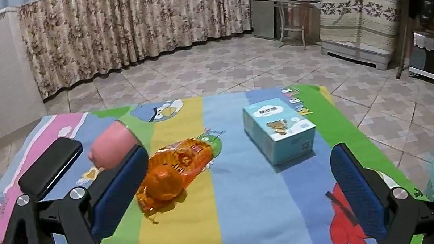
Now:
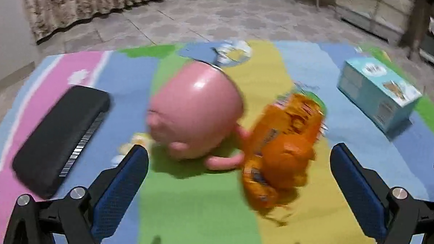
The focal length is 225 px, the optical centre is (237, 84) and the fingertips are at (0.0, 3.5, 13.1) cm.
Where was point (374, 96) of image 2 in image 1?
[260, 134]
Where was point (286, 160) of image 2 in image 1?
[152, 180]
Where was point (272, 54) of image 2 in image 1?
[196, 108]
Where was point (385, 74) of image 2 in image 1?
[277, 113]
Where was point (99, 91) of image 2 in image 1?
[75, 141]
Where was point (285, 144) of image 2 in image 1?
[155, 171]
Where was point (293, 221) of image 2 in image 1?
[163, 222]
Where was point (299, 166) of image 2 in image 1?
[162, 185]
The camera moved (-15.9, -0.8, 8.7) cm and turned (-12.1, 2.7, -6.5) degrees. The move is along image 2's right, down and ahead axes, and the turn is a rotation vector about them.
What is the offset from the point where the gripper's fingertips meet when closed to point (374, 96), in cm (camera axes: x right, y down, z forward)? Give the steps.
In image 1: (260, 134)
Lens distortion: too large to triangulate
Depth ≈ 24.5 cm
Right of the camera ≈ 17.2 cm
Down from the camera ≈ 1.6 cm
From the fingertips = (right, down, depth) − fingertips = (17.2, 1.6, 24.5) − (0.0, 3.5, 13.1) = (17.2, -1.9, 11.4) cm
Is that point where the fingertips would close? no
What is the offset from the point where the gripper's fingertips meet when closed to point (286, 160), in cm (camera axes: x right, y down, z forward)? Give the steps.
In image 1: (152, 180)
Lens distortion: too large to triangulate
Depth ≈ 15.9 cm
Right of the camera ≈ 3.6 cm
Down from the camera ≈ 5.7 cm
From the fingertips = (right, down, depth) − fingertips = (3.6, 5.7, 15.9) − (0.0, 3.5, 13.1) = (3.6, 2.2, 2.8) cm
Is that point where the fingertips would close? no
